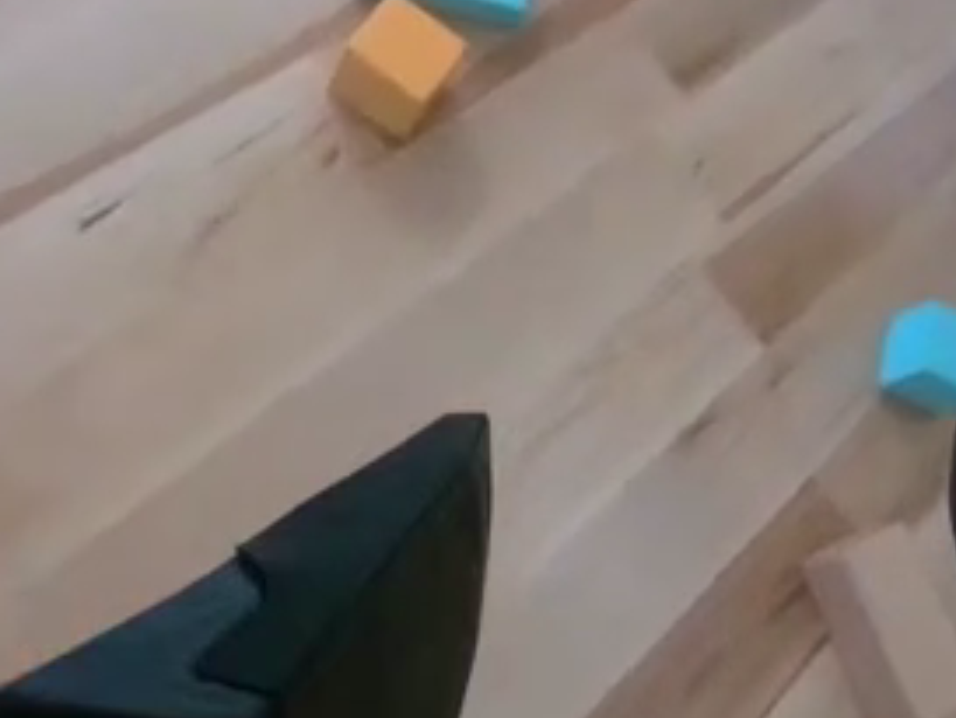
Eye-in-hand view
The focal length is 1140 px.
Turn the photo upside down with a half-turn. Is the orange block at x=400, y=57 then to the left or right of the plain tan block at x=898, y=649? right
Would pulling the orange block at x=400, y=57 toward the plain tan block at x=898, y=649 mean dragging it to the left in the image? no
In a NumPy image array indexed as img[row, col] with row 0 at the top, is the row index of the orange block at x=400, y=57 smaller than that of the plain tan block at x=898, y=649? yes
